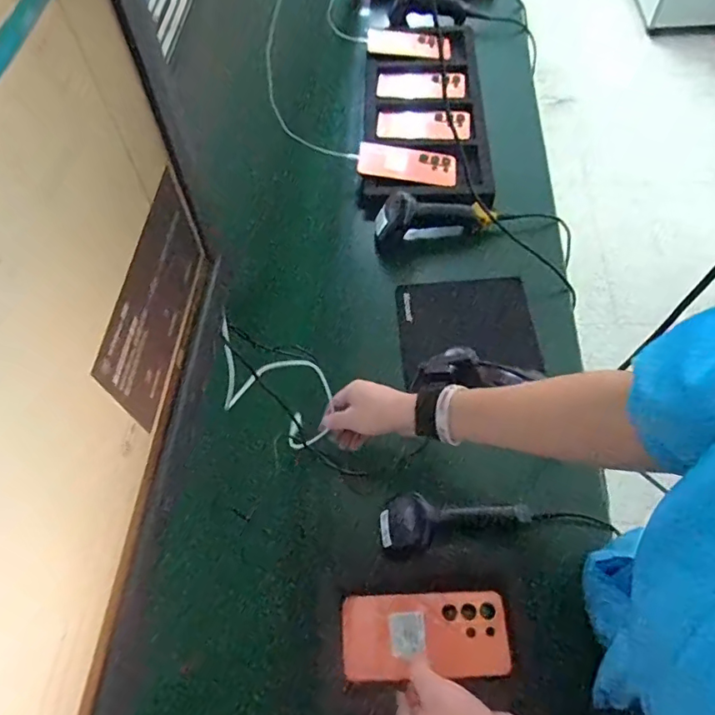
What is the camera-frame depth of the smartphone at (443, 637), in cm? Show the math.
Edge pixels: (341, 639), (508, 632)
Real span across the line of sight ≈ 17.2 cm
Span in pixels = √((508 − 341)² + (639 − 632)²) = 167 px
Focal length ≈ 520 px
Distance = focal length × real span / span in pixels = 520 × 17.2 / 167 = 53.6 cm
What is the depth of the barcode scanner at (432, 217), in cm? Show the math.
Edge pixels: (374, 245), (490, 217)
Real span across the line of sight ≈ 19.1 cm
Span in pixels = √((490 − 374)² + (245 − 217)²) = 119 px
Distance = focal length × real span / span in pixels = 520 × 19.1 / 119 = 83.5 cm
